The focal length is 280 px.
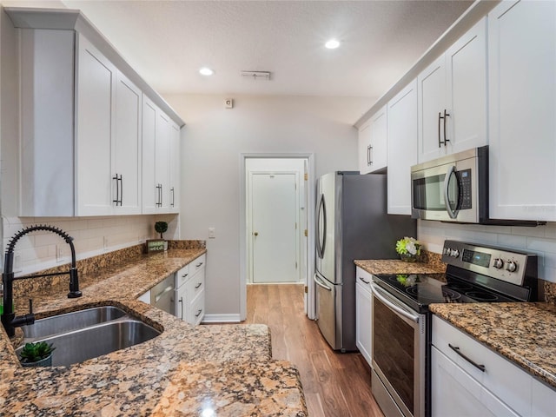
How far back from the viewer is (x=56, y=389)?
639 millimetres

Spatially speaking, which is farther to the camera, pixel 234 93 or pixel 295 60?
pixel 234 93

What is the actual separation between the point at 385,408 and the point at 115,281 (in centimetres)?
195

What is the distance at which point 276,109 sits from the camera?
3.38 meters

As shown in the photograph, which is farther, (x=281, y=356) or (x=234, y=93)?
(x=234, y=93)

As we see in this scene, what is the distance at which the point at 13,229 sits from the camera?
5.01 feet

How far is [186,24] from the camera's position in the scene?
205 centimetres

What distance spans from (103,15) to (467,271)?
3.01m

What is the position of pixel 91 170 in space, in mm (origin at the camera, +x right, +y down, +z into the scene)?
(-1121, -227, 1681)

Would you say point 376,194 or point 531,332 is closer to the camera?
point 531,332

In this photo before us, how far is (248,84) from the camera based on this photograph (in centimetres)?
308

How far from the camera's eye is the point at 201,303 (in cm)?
317

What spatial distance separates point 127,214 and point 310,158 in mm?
2098

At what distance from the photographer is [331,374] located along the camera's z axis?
2305 millimetres

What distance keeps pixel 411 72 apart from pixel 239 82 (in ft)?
5.67

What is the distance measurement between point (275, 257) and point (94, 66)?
3.88m

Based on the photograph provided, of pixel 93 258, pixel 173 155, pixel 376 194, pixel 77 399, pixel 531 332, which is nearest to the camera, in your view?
pixel 77 399

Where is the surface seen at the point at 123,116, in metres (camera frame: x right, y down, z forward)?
(-1.14, -0.68, 2.07)

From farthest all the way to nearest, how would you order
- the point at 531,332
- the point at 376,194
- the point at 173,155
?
1. the point at 173,155
2. the point at 376,194
3. the point at 531,332

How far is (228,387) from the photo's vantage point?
0.60m

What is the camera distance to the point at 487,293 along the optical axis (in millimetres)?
1571

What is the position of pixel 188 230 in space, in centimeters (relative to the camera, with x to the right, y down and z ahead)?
(-107, 27, 337)

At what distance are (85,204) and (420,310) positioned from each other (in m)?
1.92
